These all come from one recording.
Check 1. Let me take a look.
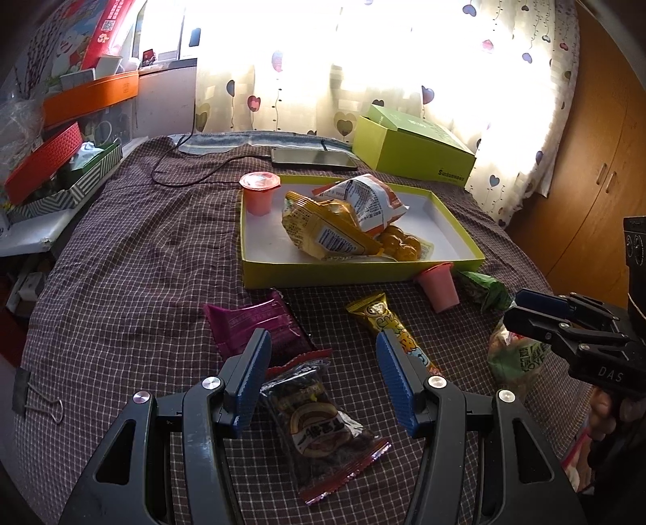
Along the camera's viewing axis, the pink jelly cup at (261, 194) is twenty-five centimetres out.
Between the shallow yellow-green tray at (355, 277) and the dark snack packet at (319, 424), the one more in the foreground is the dark snack packet.
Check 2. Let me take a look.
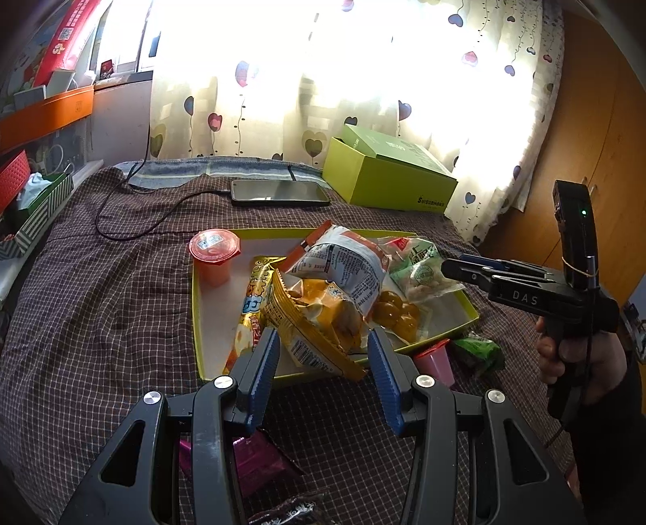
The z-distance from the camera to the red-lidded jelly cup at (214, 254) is nineteen centimetres.
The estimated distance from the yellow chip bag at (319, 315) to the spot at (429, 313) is sixteen centimetres.
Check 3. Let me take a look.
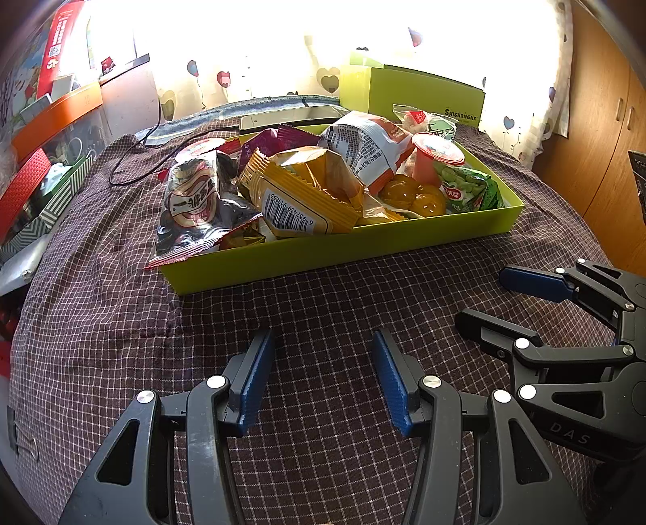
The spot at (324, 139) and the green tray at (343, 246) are ten centimetres apart.
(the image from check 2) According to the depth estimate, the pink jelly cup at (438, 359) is nineteen centimetres from the camera.
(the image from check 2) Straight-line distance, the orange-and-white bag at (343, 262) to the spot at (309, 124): fifty-two centimetres.
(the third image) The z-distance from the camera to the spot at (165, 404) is six centimetres.
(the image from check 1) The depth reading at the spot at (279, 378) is fourteen centimetres.
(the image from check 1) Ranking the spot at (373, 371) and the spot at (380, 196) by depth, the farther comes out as the spot at (380, 196).
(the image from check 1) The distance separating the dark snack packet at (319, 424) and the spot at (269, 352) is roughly six centimetres.
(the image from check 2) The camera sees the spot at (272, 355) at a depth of ten centimetres.
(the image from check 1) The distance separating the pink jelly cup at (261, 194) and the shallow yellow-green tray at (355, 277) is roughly thirteen centimetres.
